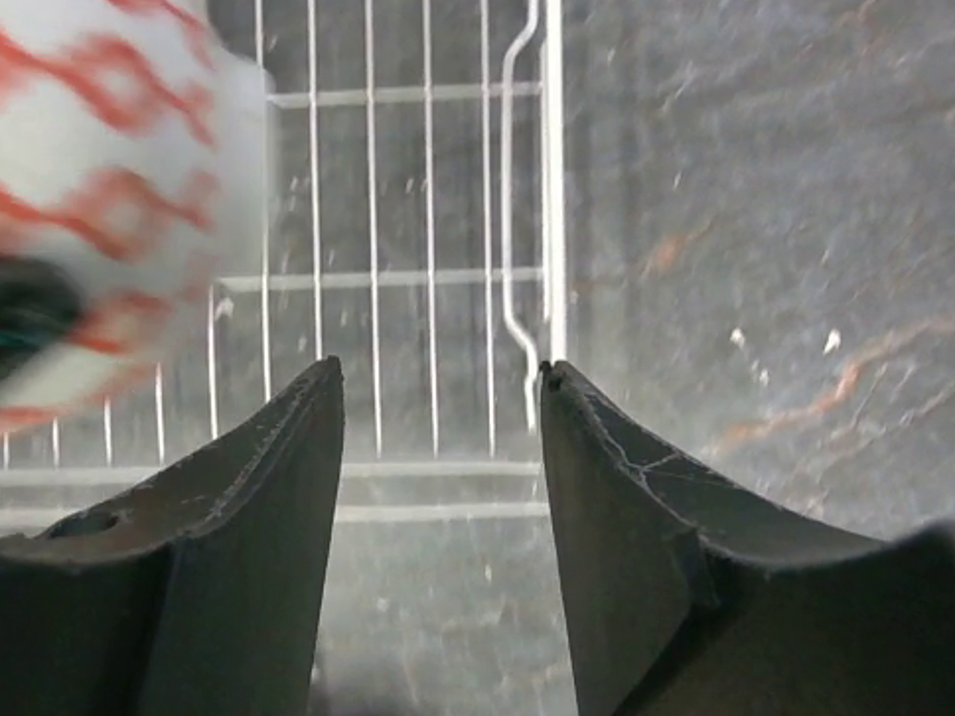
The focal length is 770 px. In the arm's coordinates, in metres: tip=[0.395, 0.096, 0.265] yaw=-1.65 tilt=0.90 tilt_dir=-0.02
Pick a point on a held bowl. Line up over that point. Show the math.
Held bowl: pixel (56, 162)
Going straight down, the gripper lands at: (477, 338)
Error right in the image ≈ -0.055 m
Error up in the image ≈ 0.037 m
Image right, in the arm's axes = (cos(yaw), sin(yaw)) = (cos(-1.65), sin(-1.65)) = (-0.079, -0.997)
Image up, in the arm's axes = (-sin(yaw), cos(yaw)) = (0.997, -0.079)
Move = error right * image right + error up * image up = -0.055 * (-0.079, -0.997) + 0.037 * (0.997, -0.079) = (0.041, 0.052) m
Target = tip + move = (0.395, 0.096) + (0.041, 0.052) = (0.436, 0.148) m
Distance to move = sqrt(0.041^2 + 0.052^2) = 0.066 m
Lined up before the move (within 0.02 m)? 0.066 >= 0.02, so no
